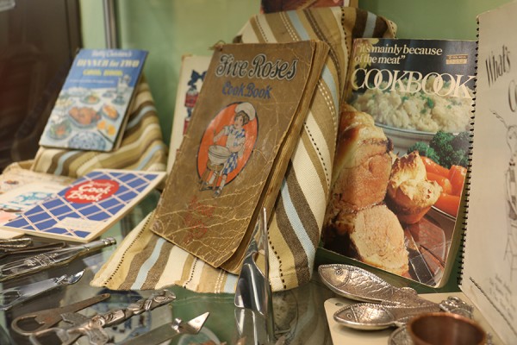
Input: Which is closest to the camera between the striped cloth at [298, 180] and the blue patterned booklet at [95, 100]?
Output: the striped cloth
Input: Checking: how far is the silver fish-shaped dish at [366, 286] from the striped cloth at [298, 180]?
Output: 135 mm
Input: Give me a length estimate for the five roses cook book at [237, 147].
Output: 240 mm
